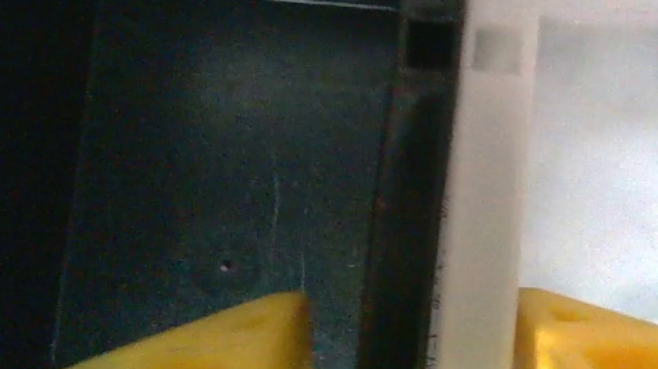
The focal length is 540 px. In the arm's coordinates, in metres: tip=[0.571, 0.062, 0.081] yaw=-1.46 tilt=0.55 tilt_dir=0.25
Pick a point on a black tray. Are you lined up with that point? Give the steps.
Black tray: pixel (210, 6)
Going straight down, the gripper lands at: (407, 315)
Error right in the picture ≈ -0.061 m
Error up in the picture ≈ 0.074 m
Picture right, in the arm's axes = (cos(yaw), sin(yaw)) = (cos(-1.46), sin(-1.46)) = (0.111, -0.994)
Picture up, in the arm's axes = (-sin(yaw), cos(yaw)) = (0.994, 0.111)
Move = error right · picture right + error up · picture up = -0.061 · (0.111, -0.994) + 0.074 · (0.994, 0.111) = (0.067, 0.069) m
New position = tip + move = (0.571, 0.062) + (0.067, 0.069) = (0.638, 0.131) m
Distance to move = √(0.067² + 0.069²) = 0.096 m
Lined up (within 0.02 m)? 0.096 ≥ 0.02, so no
